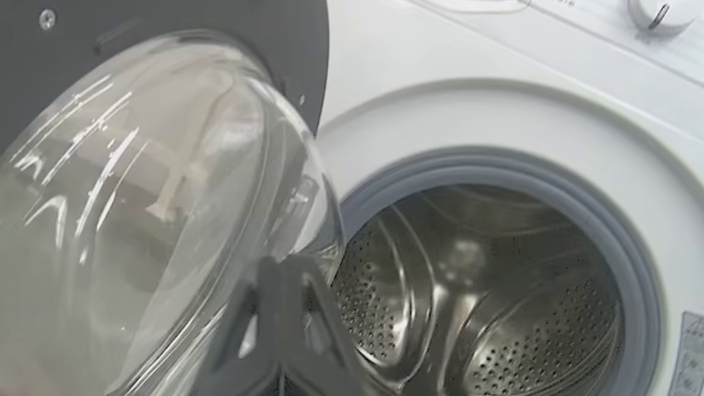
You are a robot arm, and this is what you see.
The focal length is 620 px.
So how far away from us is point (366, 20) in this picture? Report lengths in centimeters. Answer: Roughly 57.0cm
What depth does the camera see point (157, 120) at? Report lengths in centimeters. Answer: Roughly 27.2cm
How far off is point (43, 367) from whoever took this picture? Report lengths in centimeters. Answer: Roughly 26.0cm
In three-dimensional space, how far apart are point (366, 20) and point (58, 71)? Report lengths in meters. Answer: Roughly 0.375m
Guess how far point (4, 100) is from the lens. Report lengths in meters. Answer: Roughly 0.217m
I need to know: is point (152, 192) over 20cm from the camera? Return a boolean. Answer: True
